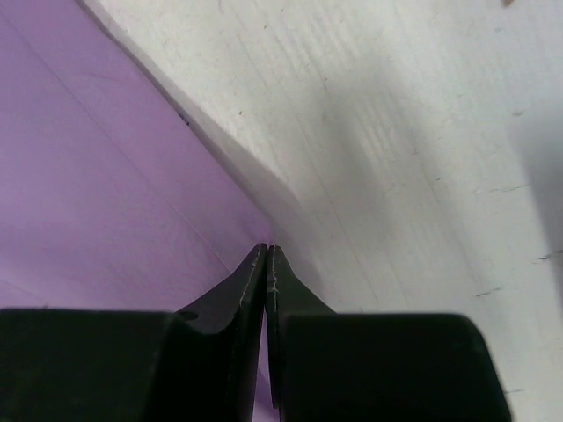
the purple cloth at <88, 175> depth from viewpoint (cm) ... 17.2
depth to the point at <374, 107> (cm) ... 14.7
estimated depth of the point at <174, 246> (cm) ... 17.9
